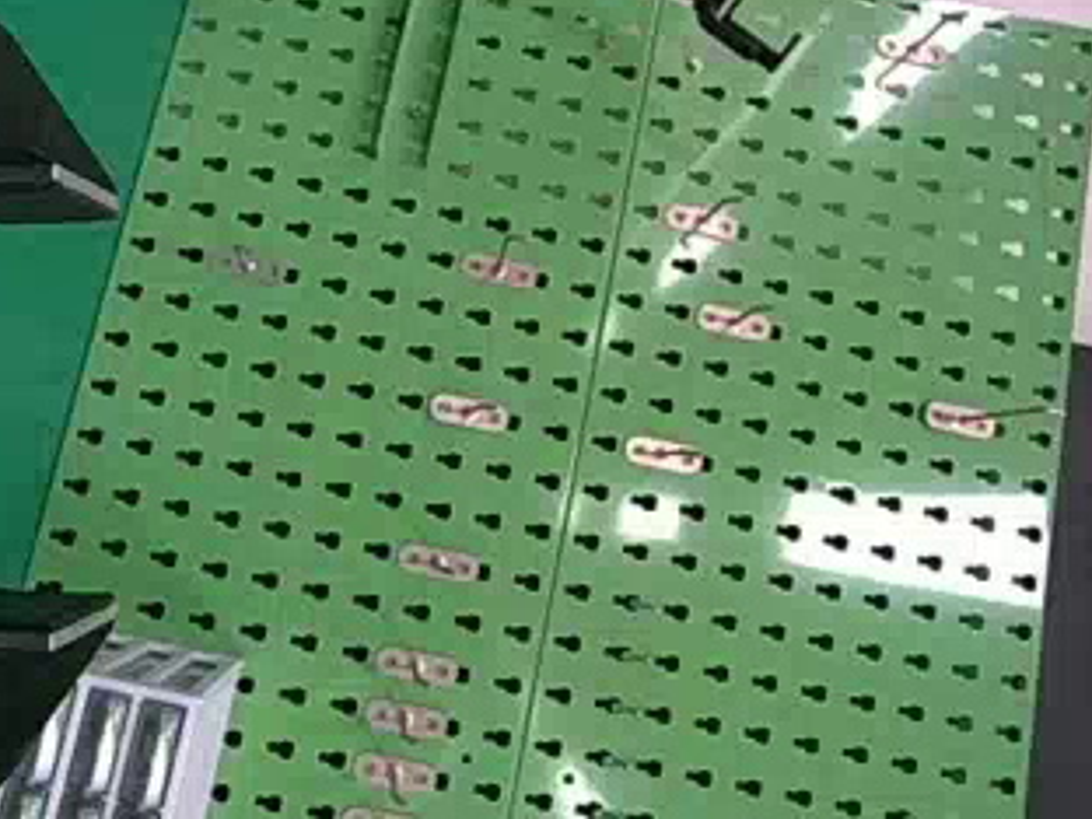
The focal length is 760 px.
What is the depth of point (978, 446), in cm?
77.5
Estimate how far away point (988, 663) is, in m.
0.748
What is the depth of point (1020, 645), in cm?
75.3
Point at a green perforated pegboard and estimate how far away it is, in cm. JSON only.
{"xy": [736, 621], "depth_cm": 74.9}
